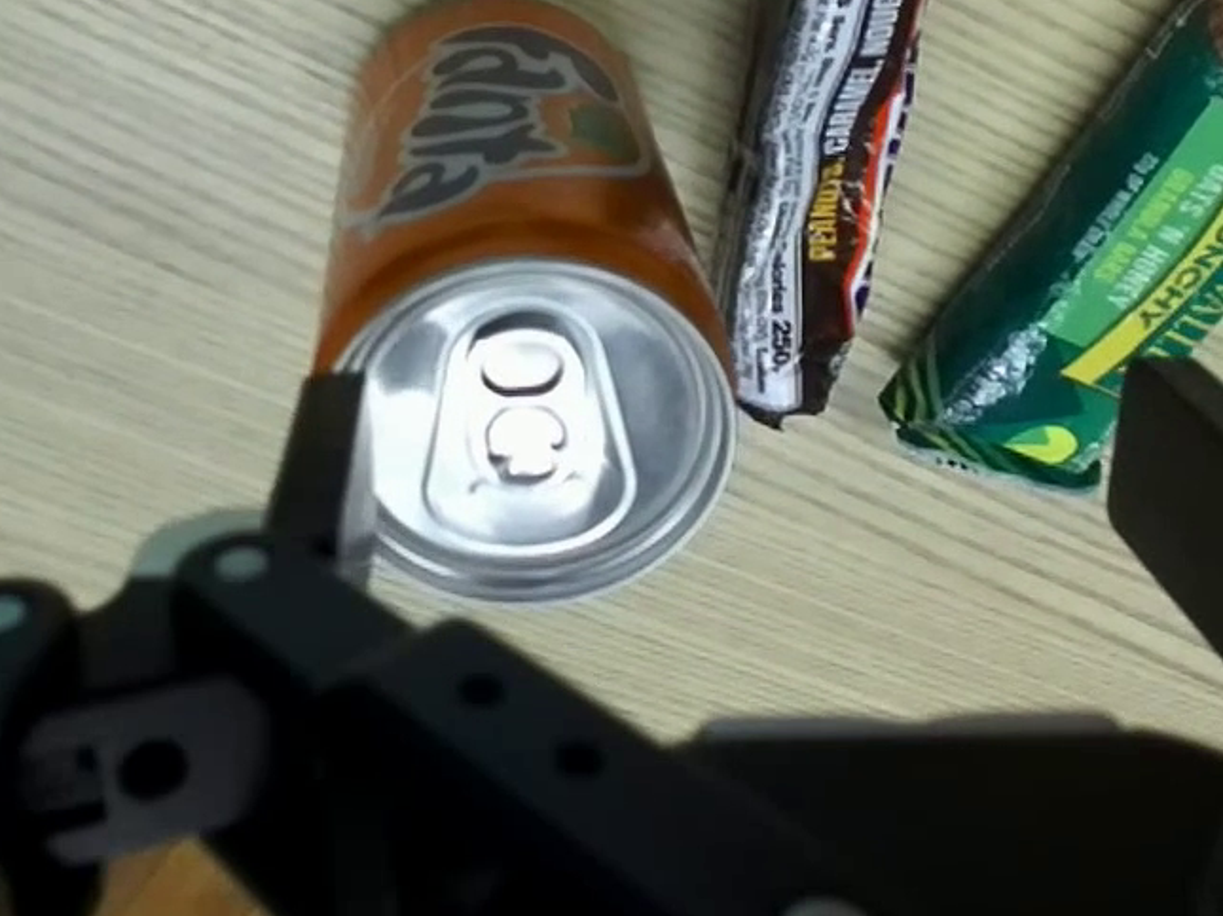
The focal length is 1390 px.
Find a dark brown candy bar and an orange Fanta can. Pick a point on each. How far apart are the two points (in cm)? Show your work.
Dark brown candy bar: pixel (842, 73), depth ≈ 23.7 cm
Orange Fanta can: pixel (492, 148), depth ≈ 19.4 cm
Gap in the image plane ≈ 6.3 cm
Depth gap = 23.7 - 19.4 = 4.3 cm
Total distance = sqrt(gap in the image plane^2 + depth gap^2) = sqrt(6.3^2 + 4.3^2) = 7.6 cm
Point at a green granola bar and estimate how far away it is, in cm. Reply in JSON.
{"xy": [1193, 184], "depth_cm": 25.1}
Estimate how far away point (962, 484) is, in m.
0.312
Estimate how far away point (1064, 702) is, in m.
0.345
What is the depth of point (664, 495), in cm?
18.5
